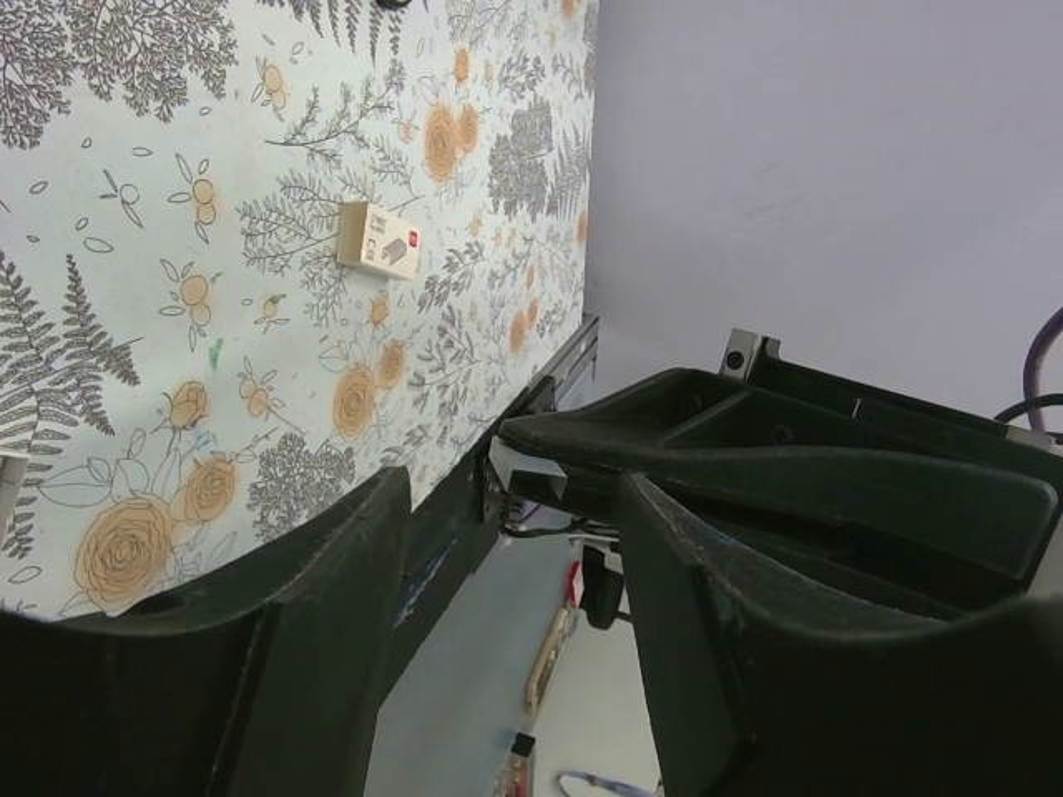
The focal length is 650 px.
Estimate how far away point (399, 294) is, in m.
0.39
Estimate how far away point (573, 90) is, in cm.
63.8
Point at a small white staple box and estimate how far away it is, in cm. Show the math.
Pixel: (377, 241)
Edge pixels: (372, 269), (386, 211)
Size in pixels = √((386 − 372)² + (269 − 211)²) = 60 px
Physical size ≈ 3.1 cm
Depth = focal length × physical size ÷ size in pixels = 650 × 3.1 ÷ 60 = 33.6 cm
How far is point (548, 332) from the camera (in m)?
0.69
